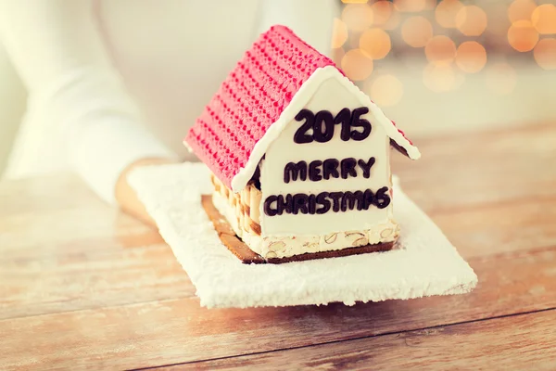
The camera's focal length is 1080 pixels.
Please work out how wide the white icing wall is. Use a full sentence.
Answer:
The breadth of the white icing wall is about 9.0cm.
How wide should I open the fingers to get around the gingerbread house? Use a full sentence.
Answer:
The real width of the gingerbread house is roughly 13.0cm.
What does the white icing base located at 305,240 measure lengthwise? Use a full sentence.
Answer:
The longest side of the white icing base located at 305,240 is approximately 11.0cm.
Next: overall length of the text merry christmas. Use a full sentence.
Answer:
The actual length of the text merry christmas is close to 8.6cm.
